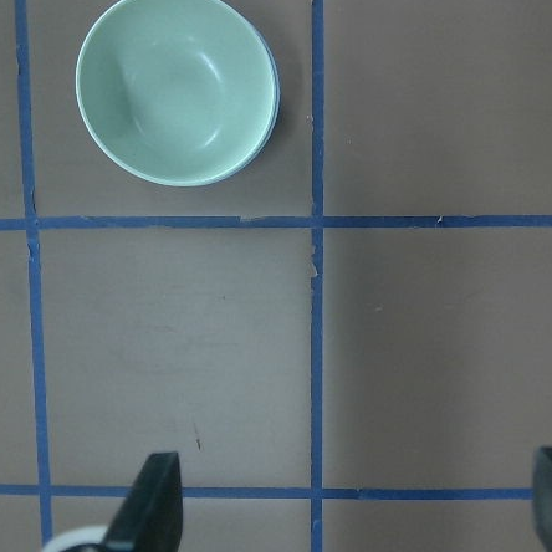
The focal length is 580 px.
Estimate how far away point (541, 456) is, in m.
0.141
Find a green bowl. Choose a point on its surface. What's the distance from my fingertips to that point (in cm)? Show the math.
Where the fingertips would meet: at (352, 462), depth ≈ 16.0 cm
Green bowl: at (174, 87), depth ≈ 46.2 cm
Ahead = object depth − fingertip depth = 46.2 − 16.0 = 30.2 cm
Right of the fingertips ≈ -11.9 cm
Down from the fingertips ≈ -19.2 cm
Straight-line distance = √(ahead² + right² + down²) = √(30.2² + (-11.9)² + (-19.2)²) = 37.7 cm
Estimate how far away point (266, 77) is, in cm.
42.2
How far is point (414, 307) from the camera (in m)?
0.488
